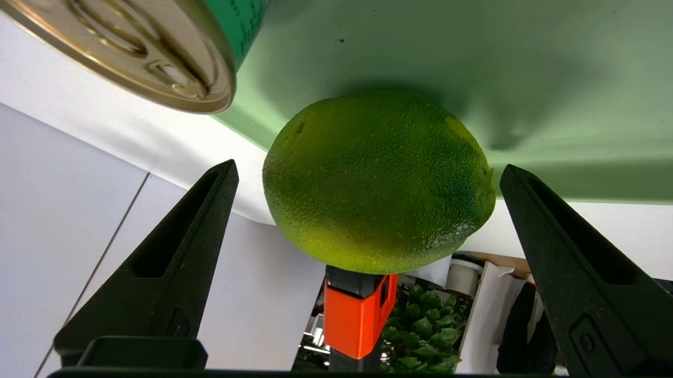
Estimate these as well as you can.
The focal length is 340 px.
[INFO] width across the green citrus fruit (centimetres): 6.9
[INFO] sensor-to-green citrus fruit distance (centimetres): 9.3
